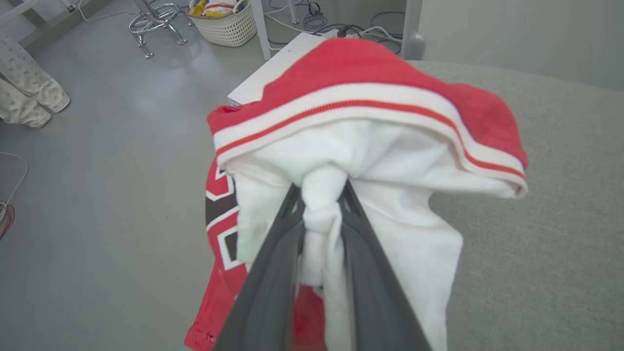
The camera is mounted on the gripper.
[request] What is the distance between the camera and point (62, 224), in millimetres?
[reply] About 767 millimetres.
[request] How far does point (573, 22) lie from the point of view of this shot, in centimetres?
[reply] Maybe 35.5 centimetres.
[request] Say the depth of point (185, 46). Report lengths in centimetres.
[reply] Estimated at 120.7 centimetres.
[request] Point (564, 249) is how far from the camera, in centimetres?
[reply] The depth is 16.0 centimetres.
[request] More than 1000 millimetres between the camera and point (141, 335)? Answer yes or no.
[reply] No.
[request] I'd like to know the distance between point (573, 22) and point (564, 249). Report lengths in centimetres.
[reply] 42.8 centimetres or so.
